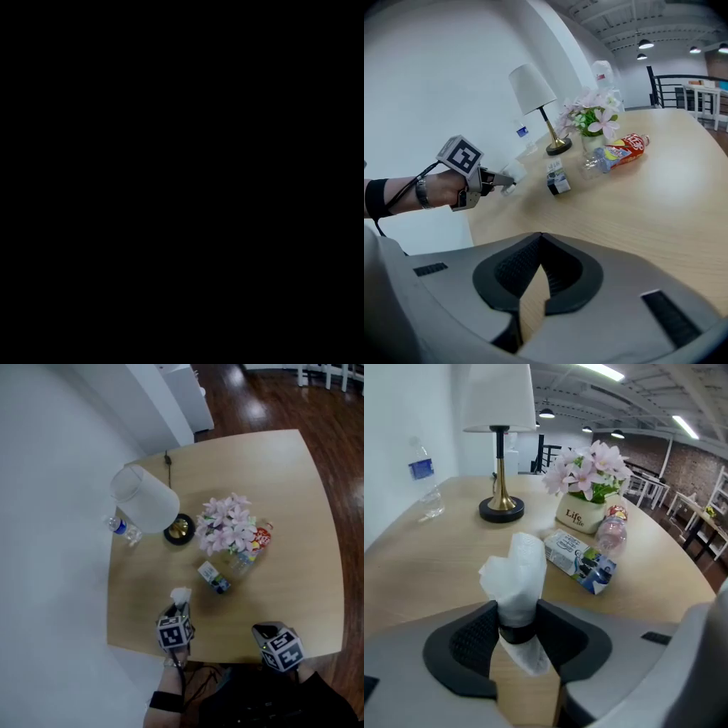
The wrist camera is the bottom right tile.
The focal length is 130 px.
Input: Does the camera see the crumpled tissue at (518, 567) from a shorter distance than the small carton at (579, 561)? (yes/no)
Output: yes
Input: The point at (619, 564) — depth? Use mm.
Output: 266 mm
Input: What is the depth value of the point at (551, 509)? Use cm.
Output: 39.0 cm
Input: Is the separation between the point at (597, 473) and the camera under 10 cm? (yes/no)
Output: no
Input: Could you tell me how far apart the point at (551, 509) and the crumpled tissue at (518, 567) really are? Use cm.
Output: 32.3 cm
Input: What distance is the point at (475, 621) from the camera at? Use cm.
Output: 5.9 cm
